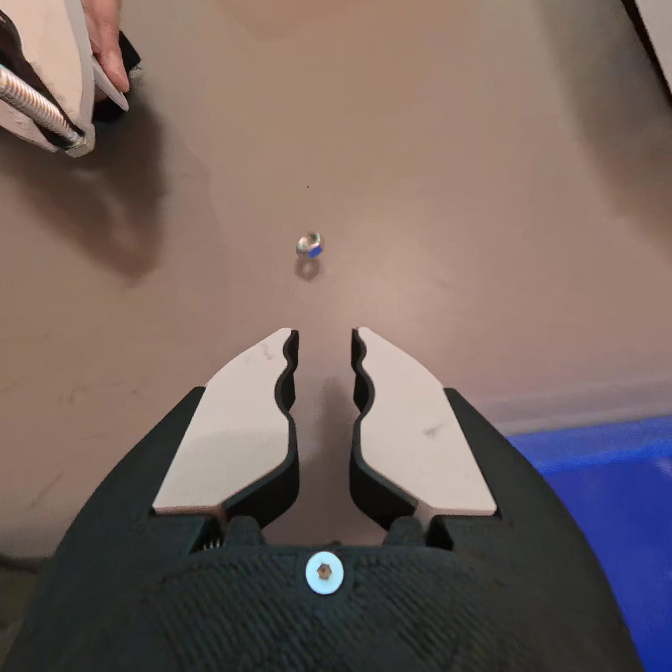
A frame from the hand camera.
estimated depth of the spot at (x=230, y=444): 74 mm.
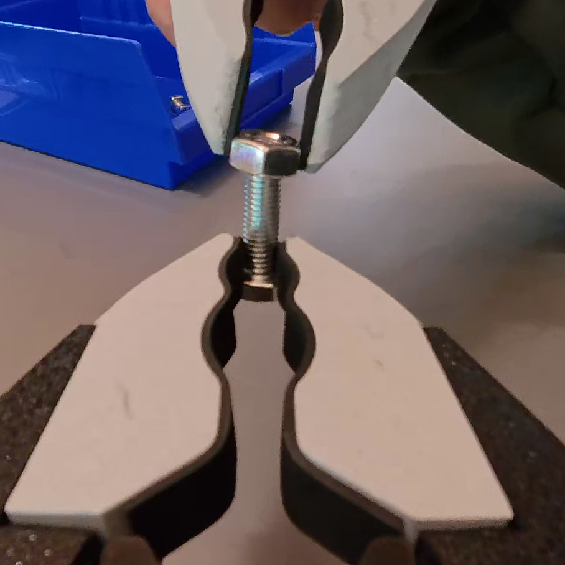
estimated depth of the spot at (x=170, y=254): 297 mm.
